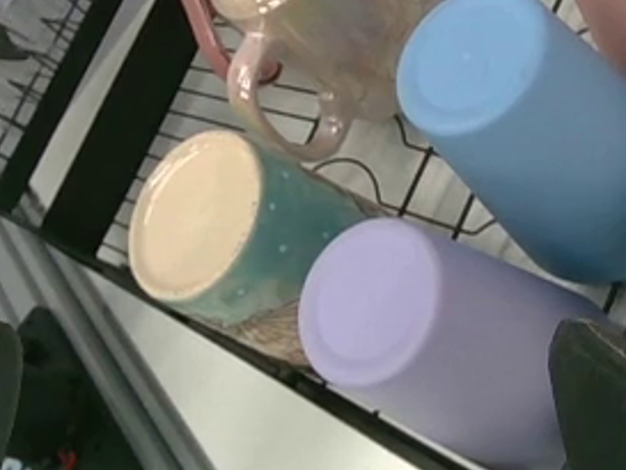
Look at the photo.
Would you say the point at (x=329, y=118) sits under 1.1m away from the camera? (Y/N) Y
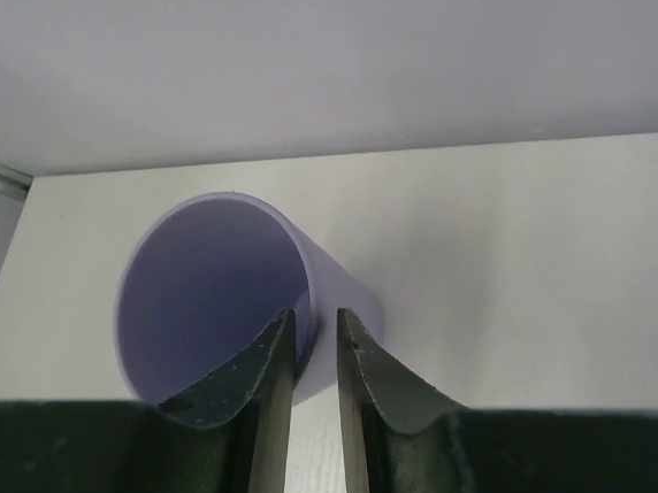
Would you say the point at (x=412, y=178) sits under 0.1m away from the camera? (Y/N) N
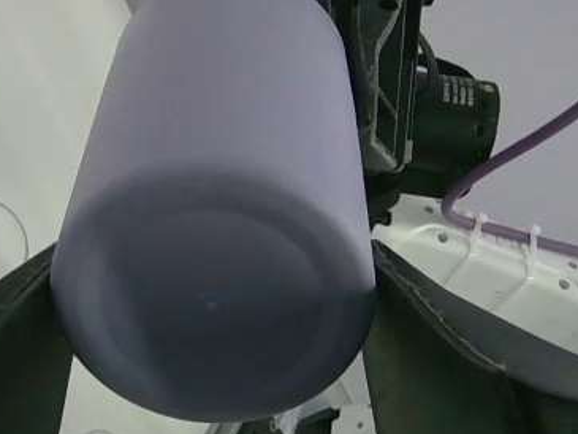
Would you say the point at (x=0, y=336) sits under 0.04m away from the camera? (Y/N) N
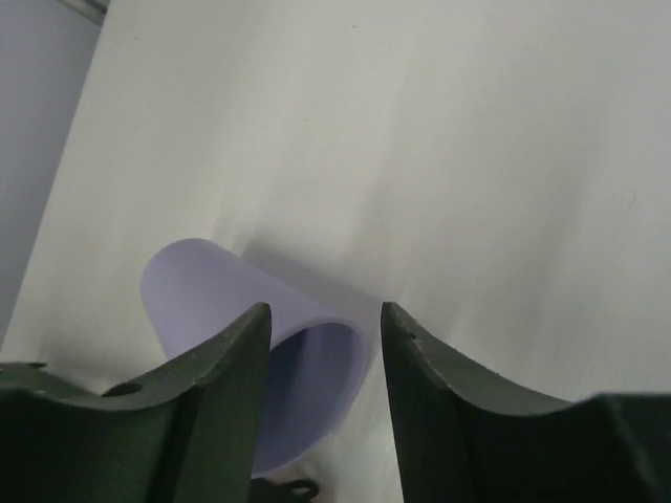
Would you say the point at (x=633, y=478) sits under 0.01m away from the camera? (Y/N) N
